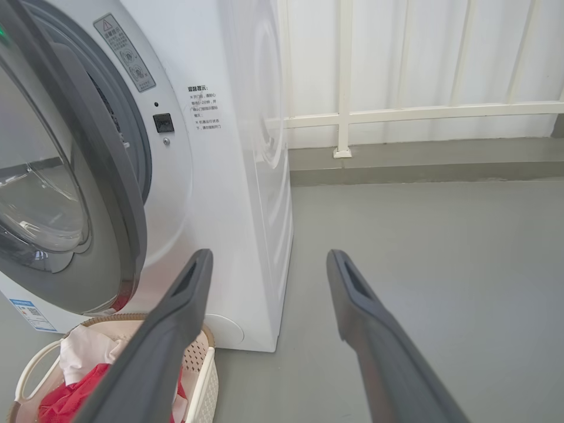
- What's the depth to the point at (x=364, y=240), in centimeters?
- 83.7 cm.
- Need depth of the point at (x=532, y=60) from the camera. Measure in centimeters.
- 97.4 cm.
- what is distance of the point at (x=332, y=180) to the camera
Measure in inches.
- 44.1 in.
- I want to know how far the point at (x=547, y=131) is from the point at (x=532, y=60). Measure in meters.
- 0.322 m.
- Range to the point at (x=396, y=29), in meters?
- 0.963 m.
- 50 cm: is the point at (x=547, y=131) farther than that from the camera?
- Yes.
